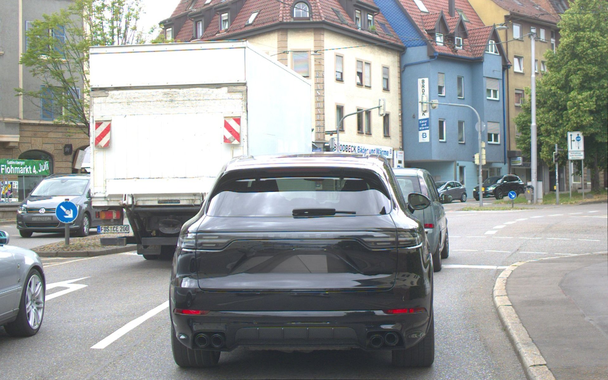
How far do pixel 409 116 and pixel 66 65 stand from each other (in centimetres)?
3209

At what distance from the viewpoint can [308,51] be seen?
223ft

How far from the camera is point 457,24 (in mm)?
77981

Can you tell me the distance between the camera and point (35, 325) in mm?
9851

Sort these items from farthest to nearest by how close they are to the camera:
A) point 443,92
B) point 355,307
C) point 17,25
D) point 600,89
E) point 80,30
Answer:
point 443,92 > point 600,89 > point 17,25 > point 80,30 > point 355,307

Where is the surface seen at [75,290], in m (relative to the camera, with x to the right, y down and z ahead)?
(-2.91, 1.34, 13.98)

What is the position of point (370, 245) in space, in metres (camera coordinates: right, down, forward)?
(0.47, 0.40, 7.34)

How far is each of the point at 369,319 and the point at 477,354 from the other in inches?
79.0

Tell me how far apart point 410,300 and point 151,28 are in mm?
42170

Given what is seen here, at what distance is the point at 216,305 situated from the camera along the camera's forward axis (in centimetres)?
736

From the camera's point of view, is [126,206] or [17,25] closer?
[126,206]

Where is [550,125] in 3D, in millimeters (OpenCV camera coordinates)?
(14868, -3599, 65019)

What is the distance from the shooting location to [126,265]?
18305 mm

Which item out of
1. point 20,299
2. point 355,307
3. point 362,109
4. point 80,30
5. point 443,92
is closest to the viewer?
point 355,307

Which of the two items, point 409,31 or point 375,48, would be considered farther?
point 409,31

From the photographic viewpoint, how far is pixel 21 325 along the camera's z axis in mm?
9543

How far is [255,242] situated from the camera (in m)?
7.33

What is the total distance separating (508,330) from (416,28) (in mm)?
68637

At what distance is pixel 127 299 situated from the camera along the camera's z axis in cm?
1322

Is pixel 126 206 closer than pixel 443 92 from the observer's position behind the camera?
Yes

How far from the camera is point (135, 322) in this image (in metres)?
11.1

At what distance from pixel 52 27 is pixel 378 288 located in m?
45.8

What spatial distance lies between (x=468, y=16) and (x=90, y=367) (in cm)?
7341
